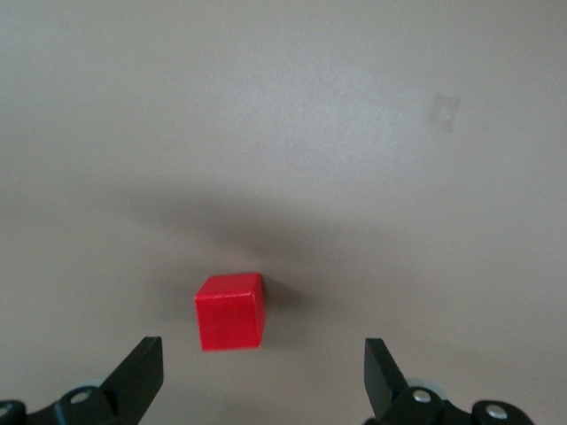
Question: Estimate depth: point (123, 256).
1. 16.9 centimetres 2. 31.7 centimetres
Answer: 2.

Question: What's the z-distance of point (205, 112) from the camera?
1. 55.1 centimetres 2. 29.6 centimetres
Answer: 2.

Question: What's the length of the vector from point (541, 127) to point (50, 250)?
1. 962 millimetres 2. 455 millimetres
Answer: 2.

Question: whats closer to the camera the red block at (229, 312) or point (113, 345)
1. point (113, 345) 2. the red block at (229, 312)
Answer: 2.

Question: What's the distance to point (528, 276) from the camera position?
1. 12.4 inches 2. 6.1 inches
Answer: 1.

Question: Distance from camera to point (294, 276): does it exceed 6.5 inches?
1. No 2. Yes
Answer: 2.

